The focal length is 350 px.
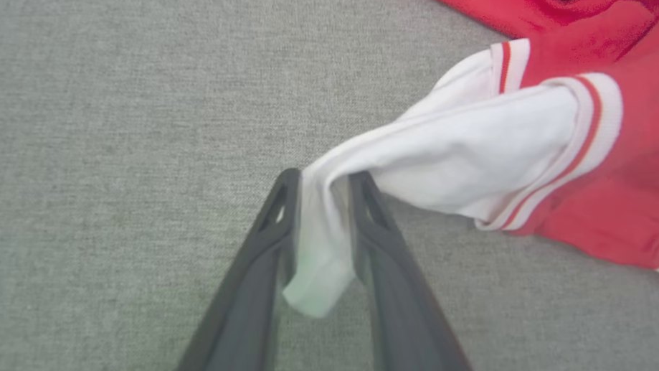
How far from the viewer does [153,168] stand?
0.14 m

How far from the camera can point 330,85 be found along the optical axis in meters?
0.16

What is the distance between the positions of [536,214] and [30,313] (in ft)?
0.63

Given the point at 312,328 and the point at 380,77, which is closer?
the point at 312,328

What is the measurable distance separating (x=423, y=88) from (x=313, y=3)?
73 millimetres

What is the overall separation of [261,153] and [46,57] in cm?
11.2

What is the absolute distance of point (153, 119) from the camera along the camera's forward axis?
0.15 meters

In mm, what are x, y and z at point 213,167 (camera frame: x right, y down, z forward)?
(-48, -8, 145)

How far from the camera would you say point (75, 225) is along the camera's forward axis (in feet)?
0.45

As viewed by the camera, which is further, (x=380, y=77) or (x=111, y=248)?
(x=380, y=77)

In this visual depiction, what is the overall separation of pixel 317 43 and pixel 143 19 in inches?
3.40

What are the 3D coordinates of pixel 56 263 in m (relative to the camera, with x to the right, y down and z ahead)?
(-0.103, 0.029, 0.133)

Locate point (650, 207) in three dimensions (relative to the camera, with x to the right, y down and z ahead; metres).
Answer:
(0.137, 0.010, 0.143)

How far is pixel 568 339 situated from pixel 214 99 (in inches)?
7.06

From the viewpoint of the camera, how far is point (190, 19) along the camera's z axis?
0.17m

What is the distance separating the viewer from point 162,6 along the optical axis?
169 millimetres

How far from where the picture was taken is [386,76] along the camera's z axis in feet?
0.54

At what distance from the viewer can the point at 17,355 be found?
0.411 ft

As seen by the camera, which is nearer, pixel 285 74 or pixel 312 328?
pixel 312 328

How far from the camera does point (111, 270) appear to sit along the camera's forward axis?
13.4 cm

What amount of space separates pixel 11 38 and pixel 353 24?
0.544 ft
